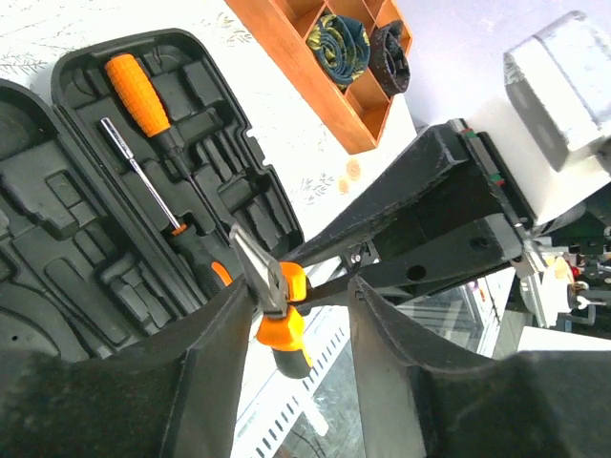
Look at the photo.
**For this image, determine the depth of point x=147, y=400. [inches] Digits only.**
2.0

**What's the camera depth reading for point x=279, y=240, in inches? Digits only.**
15.8

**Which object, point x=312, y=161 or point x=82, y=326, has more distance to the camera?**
point x=312, y=161

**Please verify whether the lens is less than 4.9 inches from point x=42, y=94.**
No

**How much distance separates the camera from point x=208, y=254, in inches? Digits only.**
12.9

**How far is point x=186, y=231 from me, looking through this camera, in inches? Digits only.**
12.3

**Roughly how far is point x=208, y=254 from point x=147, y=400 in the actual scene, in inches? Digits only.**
11.2

